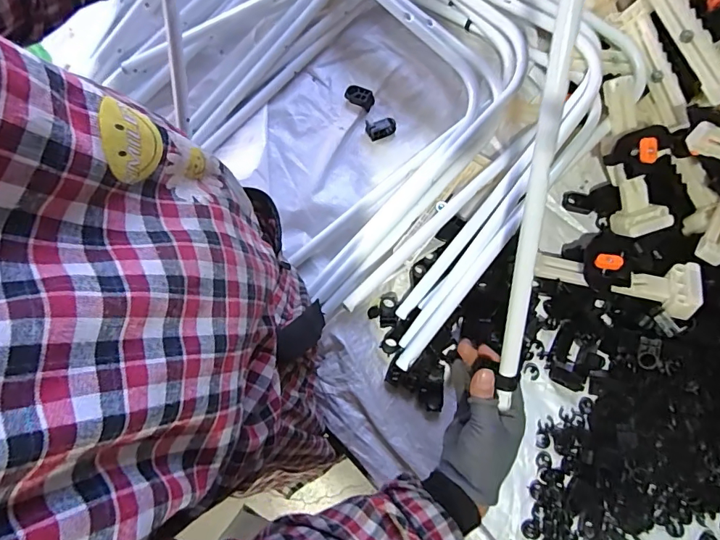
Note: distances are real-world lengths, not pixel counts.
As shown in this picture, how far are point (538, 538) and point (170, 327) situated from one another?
0.549 metres

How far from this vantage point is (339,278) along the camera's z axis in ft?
1.911

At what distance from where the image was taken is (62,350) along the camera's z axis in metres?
0.151

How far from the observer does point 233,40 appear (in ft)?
2.309

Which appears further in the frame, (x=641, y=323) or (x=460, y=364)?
(x=641, y=323)

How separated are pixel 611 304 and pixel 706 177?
0.207 m

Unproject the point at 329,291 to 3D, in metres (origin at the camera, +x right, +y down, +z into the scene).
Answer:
(-0.039, 0.027, 0.579)

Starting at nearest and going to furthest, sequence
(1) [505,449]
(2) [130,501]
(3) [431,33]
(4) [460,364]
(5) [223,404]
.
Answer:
(2) [130,501] → (5) [223,404] → (1) [505,449] → (4) [460,364] → (3) [431,33]

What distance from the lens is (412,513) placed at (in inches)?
14.90

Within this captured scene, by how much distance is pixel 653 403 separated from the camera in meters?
0.553

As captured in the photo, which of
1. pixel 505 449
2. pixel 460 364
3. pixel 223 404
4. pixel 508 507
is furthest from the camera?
pixel 508 507

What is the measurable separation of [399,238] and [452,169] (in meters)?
0.113

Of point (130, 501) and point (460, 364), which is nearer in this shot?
point (130, 501)

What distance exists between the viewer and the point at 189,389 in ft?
0.643

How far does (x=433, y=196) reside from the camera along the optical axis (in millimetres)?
597

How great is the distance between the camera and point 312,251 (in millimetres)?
626

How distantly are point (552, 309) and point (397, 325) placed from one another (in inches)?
8.34

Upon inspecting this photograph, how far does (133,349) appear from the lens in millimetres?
176

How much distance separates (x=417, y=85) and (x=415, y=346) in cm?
40.9

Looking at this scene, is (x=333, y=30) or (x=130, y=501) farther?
(x=333, y=30)

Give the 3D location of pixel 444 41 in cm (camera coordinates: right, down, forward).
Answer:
(11.6, -31.5, 61.8)

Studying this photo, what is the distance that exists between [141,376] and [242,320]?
7.0cm

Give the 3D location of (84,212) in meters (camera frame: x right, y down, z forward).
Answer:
(-0.112, -0.023, 0.185)
